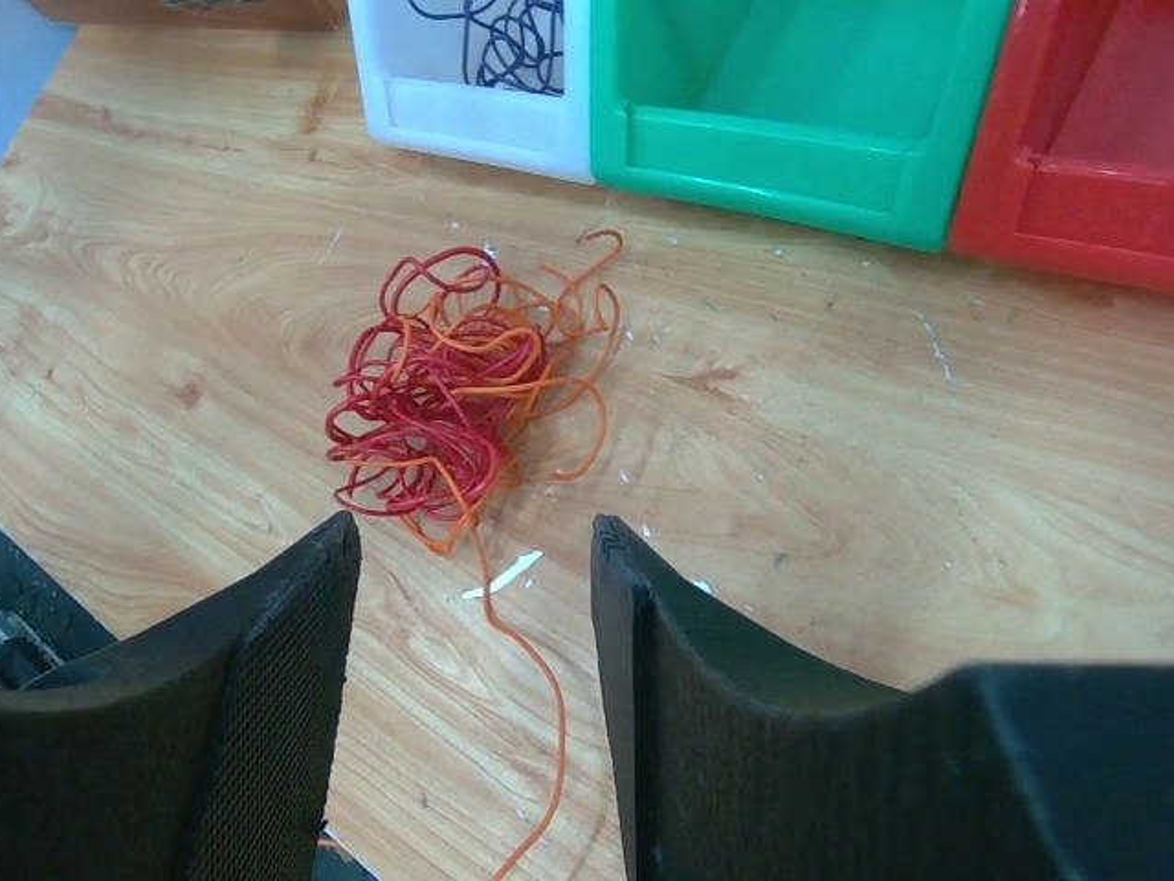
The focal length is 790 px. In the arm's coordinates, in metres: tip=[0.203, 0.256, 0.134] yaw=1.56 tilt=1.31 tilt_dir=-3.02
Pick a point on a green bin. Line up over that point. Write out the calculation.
Green bin: at (784, 156)
Spot straight below the gripper: (666, 639)
Gap right in the picture ≈ 0.062 m
Gap up in the picture ≈ 0.134 m
Picture right, in the arm's axes = (cos(yaw), sin(yaw)) = (cos(1.56), sin(1.56)) = (0.011, 1.000)
Picture up, in the arm's axes = (-sin(yaw), cos(yaw)) = (-1.000, 0.011)
Move = gap right × picture right + gap up × picture up = 0.062 × (0.011, 1.000) + 0.134 × (-1.000, 0.011) = (-0.133, 0.063) m
Goal = tip + move = (0.203, 0.256) + (-0.133, 0.063) = (0.070, 0.319) m
Length of the move = √((-0.133)² + 0.063²) = 0.147 m
Lined up already (within 0.02 m)? 0.147 ≥ 0.02, so no
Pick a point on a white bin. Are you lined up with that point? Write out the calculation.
White bin: at (472, 114)
Spot straight below the gripper: (666, 639)
Gap right in the picture ≈ -0.049 m
Gap up in the picture ≈ 0.200 m
Picture right, in the arm's axes = (cos(yaw), sin(yaw)) = (cos(1.56), sin(1.56)) = (0.011, 1.000)
Picture up, in the arm's axes = (-sin(yaw), cos(yaw)) = (-1.000, 0.011)
Move = gap right × picture right + gap up × picture up = -0.049 × (0.011, 1.000) + 0.200 × (-1.000, 0.011) = (-0.201, -0.047) m
Goal = tip + move = (0.203, 0.256) + (-0.201, -0.047) = (0.002, 0.209) m
Length of the move = √((-0.201)² + (-0.047)²) = 0.206 m
Lined up (within 0.02 m)? 0.206 ≥ 0.02, so no
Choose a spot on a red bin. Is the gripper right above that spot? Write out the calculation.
Red bin: at (1169, 237)
Spot straight below the gripper: (666, 639)
Gap right in the picture ≈ 0.144 m
Gap up in the picture ≈ 0.080 m
Picture right, in the arm's axes = (cos(yaw), sin(yaw)) = (cos(1.56), sin(1.56)) = (0.011, 1.000)
Picture up, in the arm's axes = (-sin(yaw), cos(yaw)) = (-1.000, 0.011)
Move = gap right × picture right + gap up × picture up = 0.144 × (0.011, 1.000) + 0.080 × (-1.000, 0.011) = (-0.078, 0.145) m
Goal = tip + move = (0.203, 0.256) + (-0.078, 0.145) = (0.125, 0.401) m
Length of the move = √((-0.078)² + 0.145²) = 0.165 m
Lined up (within 0.02 m)? 0.165 ≥ 0.02, so no
